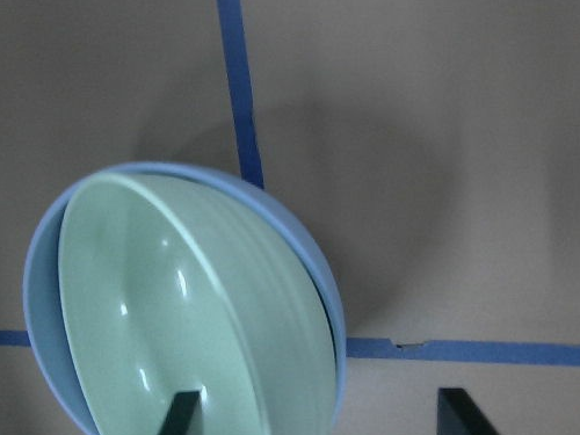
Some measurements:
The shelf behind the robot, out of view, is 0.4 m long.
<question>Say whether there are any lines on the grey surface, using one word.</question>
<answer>Yes</answer>
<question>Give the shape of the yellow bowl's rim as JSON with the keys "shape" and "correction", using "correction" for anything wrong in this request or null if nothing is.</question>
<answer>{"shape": "round", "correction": "No bowl is yellow; the bowls are pale green and blue."}</answer>
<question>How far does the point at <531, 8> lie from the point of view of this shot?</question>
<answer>Around 18.8 centimeters.</answer>
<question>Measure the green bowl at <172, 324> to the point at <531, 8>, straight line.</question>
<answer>Around 19.1 centimeters.</answer>
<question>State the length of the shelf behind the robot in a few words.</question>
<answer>0.4 m</answer>
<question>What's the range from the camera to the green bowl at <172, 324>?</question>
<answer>Around 24.4 centimeters.</answer>
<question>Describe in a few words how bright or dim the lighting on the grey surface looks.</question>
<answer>Fairly dim, with soft shadows</answer>
